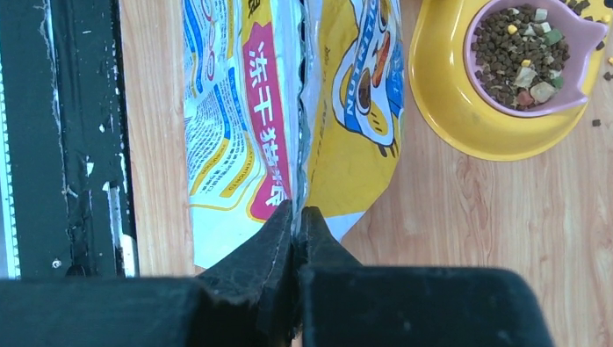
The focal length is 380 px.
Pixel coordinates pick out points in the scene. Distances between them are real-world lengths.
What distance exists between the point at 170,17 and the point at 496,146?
379 millimetres

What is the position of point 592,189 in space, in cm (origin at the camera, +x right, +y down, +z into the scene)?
(32.5, 1.8, 41.7)

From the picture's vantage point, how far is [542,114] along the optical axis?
0.369m

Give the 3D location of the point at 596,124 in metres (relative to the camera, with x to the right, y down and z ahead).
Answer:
(0.329, -0.056, 0.415)

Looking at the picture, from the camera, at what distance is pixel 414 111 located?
413 mm

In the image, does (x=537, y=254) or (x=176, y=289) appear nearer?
(x=176, y=289)

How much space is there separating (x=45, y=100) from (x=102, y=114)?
0.061 m

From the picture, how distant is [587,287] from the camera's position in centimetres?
41.7

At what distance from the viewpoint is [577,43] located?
373mm

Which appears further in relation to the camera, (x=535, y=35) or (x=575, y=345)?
(x=535, y=35)

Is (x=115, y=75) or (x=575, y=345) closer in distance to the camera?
(x=575, y=345)

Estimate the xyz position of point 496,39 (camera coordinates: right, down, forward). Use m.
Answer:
(0.197, -0.138, 0.380)

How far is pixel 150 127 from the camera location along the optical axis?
40.6cm

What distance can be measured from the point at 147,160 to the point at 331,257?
0.362 meters

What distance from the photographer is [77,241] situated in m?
0.403

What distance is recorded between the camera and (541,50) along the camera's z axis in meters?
0.376

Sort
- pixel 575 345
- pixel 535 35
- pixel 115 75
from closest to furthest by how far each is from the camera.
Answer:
1. pixel 575 345
2. pixel 535 35
3. pixel 115 75

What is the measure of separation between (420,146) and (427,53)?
0.100 meters

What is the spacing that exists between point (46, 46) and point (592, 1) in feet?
1.873

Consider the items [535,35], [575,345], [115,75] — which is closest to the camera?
[575,345]

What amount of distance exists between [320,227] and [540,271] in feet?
1.337

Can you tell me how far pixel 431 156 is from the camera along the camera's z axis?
413mm

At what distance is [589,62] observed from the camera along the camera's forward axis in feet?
1.222
